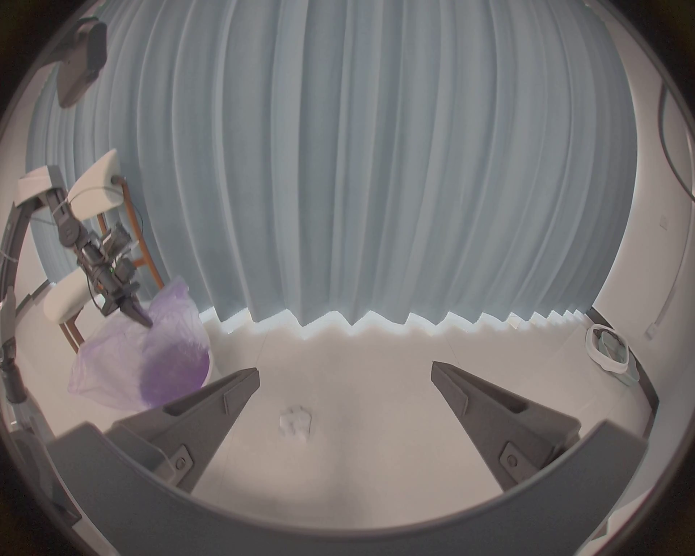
Q: Going by depth from the camera, is the spot at pixel column 332, row 168 the nearer one relative to the spot at pixel column 390, row 329?
A: yep
Q: What depth would a depth sensor at the camera report for the spot at pixel column 228, row 340? A rough figure will do. Write numbers in words.
A: seventy-one centimetres
Q: Can you tell how far the spot at pixel column 337, row 372 is from the camera? A rough figure will do. Write numbers in words.
A: sixty-two centimetres
Q: Estimate how far from the lens the spot at pixel column 235, row 197 is. A rough figure will do. Write numbers in words.
A: fifty centimetres
Q: Measure how far the spot at pixel column 228, row 340 and the spot at pixel column 337, row 372 are from each other. A rough figure will do. Write numbers in words.
A: forty-nine centimetres
Q: Can you tell me which is farther away, the spot at pixel column 244, row 310 or the spot at pixel column 306, row 115?
A: the spot at pixel column 244, row 310
Q: How far would I have to move to get from the spot at pixel column 390, row 329 to the spot at pixel column 332, row 168 in a straight line? A rough figure will do. Write numbers in words.
A: sixty-six centimetres
